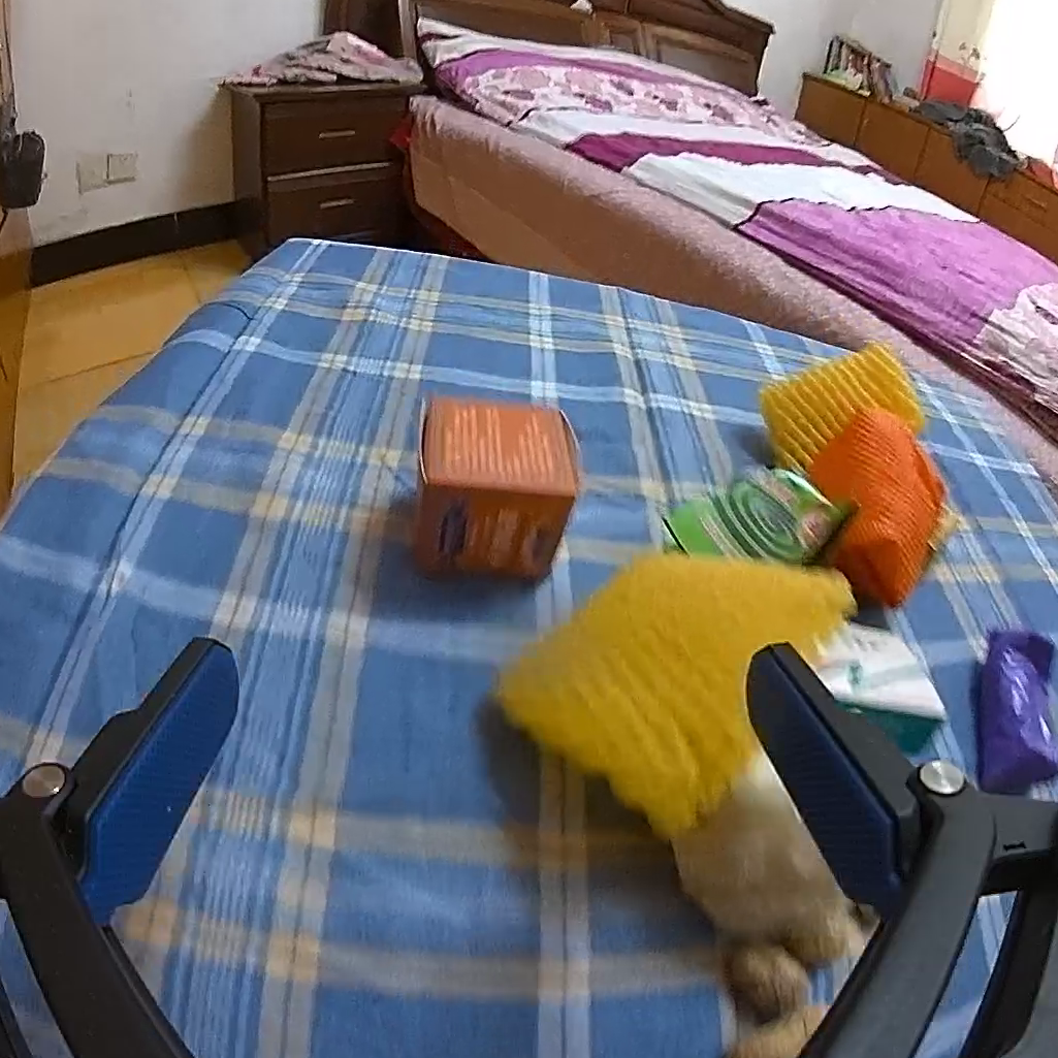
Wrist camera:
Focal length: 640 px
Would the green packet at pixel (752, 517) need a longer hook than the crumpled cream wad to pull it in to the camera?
yes
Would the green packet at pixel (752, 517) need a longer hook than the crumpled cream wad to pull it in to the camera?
yes
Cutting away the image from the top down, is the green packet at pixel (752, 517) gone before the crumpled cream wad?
yes
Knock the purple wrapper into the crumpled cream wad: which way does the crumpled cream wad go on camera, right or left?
left
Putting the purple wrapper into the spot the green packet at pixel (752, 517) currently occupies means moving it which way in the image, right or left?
left
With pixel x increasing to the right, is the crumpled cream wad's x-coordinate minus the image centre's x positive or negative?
positive
